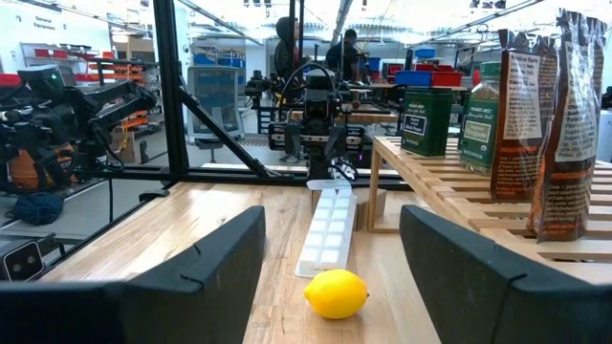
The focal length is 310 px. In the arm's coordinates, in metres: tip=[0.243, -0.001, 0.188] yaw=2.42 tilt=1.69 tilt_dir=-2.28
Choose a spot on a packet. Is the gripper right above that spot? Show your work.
Packet: pixel (528, 82)
Where the gripper would land: below the image
Offset right in the image ≈ 0.146 m
Offset up in the image ≈ 0.127 m
Image right, in the arm's axes = (cos(yaw), sin(yaw)) = (cos(2.42), sin(2.42)) = (-0.751, 0.661)
Image up, in the arm's axes = (-sin(yaw), cos(yaw)) = (-0.661, -0.751)
Move = offset right × image right + offset up × image up = 0.146 × (-0.751, 0.661) + 0.127 × (-0.661, -0.751) = (-0.194, 0.001) m
Target = tip + move = (0.243, -0.001) + (-0.194, 0.001) = (0.049, 0.000) m
Distance to move = √((-0.194)² + 0.001²) = 0.194 m
Lined up (within 0.02 m)? 0.194 ≥ 0.02, so no
